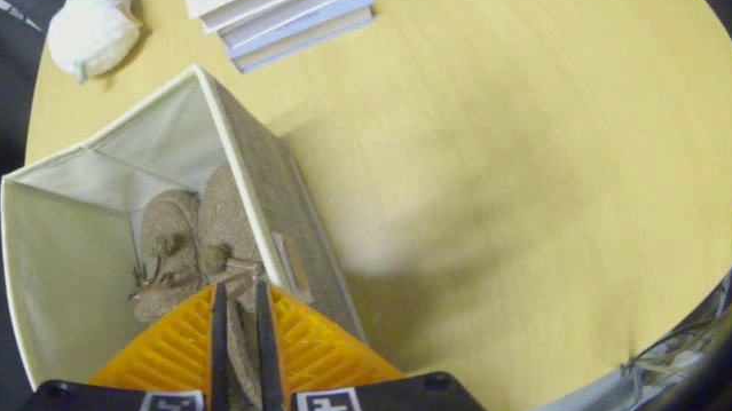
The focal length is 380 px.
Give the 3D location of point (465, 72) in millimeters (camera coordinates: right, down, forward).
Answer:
(108, -144, 350)

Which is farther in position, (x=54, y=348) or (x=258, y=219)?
(x=54, y=348)

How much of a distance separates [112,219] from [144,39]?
1.011 ft

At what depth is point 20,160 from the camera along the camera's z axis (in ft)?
1.547

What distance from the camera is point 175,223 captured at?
302 millimetres

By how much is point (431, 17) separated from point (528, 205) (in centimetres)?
24.3

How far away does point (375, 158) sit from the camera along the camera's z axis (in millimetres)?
346

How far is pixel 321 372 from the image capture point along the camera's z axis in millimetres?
98

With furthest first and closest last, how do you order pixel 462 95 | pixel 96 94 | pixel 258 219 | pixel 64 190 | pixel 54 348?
pixel 96 94 > pixel 462 95 > pixel 64 190 > pixel 54 348 > pixel 258 219

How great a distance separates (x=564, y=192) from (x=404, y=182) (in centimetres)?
15.7

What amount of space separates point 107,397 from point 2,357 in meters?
0.631

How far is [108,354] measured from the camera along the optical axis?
0.236 meters

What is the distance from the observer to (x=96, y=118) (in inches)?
15.75

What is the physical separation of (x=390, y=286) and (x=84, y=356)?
259 mm

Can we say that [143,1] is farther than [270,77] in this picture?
Yes

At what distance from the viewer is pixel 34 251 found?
199 mm

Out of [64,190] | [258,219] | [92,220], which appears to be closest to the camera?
[258,219]

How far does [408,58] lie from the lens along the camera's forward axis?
35.9cm

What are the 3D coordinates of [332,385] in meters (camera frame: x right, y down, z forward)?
(-0.005, 0.057, 0.093)

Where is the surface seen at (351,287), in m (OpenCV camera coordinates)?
(-0.010, 0.083, 0.325)

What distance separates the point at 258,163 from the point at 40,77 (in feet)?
1.906

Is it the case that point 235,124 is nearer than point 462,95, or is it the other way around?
point 235,124

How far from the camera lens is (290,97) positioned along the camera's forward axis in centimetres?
36.6
